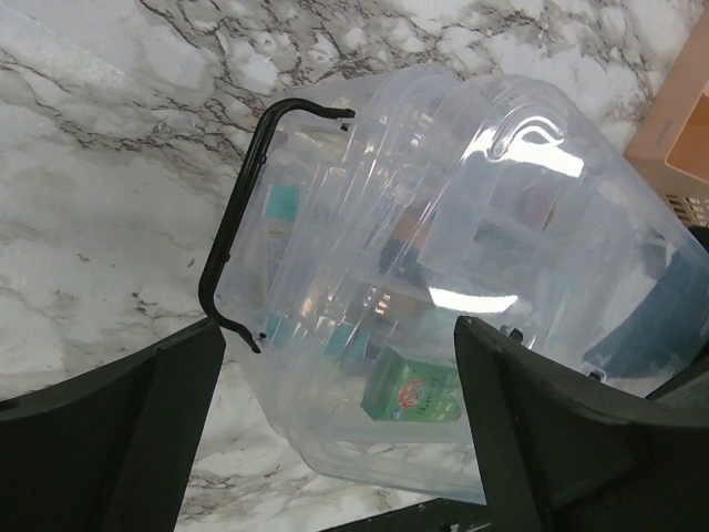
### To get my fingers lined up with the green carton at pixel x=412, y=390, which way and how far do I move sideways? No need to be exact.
3 cm right.

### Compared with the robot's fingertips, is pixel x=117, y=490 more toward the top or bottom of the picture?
Bottom.

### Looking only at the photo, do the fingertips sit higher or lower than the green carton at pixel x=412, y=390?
Higher.

